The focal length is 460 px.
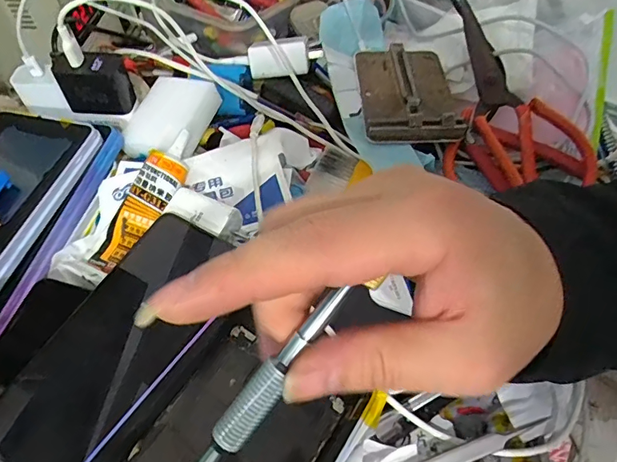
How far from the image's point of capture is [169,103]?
0.385 metres

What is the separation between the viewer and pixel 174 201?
0.313 meters

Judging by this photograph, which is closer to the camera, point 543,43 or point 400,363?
point 400,363

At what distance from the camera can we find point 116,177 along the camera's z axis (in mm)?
358

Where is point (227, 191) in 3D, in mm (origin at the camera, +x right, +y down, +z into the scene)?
(-61, -30, 344)

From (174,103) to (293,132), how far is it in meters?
0.103

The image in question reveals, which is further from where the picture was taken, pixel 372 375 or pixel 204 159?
pixel 204 159

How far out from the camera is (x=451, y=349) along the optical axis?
147 mm

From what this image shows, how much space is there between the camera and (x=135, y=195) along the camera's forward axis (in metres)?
0.324

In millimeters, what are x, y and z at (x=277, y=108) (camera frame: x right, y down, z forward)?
(-27, -107, 397)

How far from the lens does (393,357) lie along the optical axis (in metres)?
0.148

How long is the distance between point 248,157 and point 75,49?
15.7 centimetres

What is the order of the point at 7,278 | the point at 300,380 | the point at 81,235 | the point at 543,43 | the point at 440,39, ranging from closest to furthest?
1. the point at 300,380
2. the point at 7,278
3. the point at 81,235
4. the point at 543,43
5. the point at 440,39

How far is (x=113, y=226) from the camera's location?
12.94 inches

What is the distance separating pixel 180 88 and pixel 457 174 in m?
0.251

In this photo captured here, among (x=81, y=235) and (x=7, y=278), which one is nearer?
(x=7, y=278)

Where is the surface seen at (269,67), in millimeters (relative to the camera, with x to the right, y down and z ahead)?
(-35, -150, 417)

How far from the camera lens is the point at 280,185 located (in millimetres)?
347

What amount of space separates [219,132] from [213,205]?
0.357ft

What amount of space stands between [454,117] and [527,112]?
63 mm

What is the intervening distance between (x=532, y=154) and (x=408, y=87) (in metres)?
0.116

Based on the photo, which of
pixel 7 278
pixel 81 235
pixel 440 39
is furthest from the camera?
pixel 440 39

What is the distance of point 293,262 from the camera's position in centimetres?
12.4
